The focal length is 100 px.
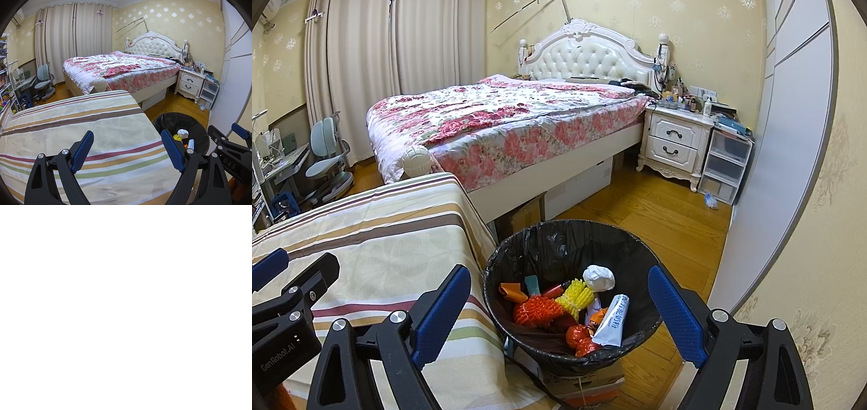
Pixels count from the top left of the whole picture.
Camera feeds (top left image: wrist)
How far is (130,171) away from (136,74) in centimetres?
83.0

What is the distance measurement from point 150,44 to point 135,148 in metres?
2.596

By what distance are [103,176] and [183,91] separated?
1.943m

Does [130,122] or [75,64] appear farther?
[75,64]

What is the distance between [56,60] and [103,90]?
2.447 meters

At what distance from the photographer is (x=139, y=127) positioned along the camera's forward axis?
0.894ft

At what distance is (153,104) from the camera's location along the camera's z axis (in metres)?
1.469

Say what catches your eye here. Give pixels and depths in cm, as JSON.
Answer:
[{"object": "bare striped cloth-covered table", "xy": [78, 123], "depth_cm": 27.5}]

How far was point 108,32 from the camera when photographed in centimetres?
252.8

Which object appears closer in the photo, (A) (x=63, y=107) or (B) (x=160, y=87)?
(A) (x=63, y=107)

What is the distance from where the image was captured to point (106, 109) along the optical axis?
337 millimetres

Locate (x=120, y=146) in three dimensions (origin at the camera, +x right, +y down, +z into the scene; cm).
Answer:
(-1.6, 9.7, 21.8)

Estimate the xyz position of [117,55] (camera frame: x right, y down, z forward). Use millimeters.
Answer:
(-250, -1272, 2180)

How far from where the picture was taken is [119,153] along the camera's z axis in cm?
20.1

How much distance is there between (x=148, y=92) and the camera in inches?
44.39

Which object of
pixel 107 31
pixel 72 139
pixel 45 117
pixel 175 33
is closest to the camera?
pixel 72 139

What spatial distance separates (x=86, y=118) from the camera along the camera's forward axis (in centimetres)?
29.7

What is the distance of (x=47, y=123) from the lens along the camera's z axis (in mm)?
261
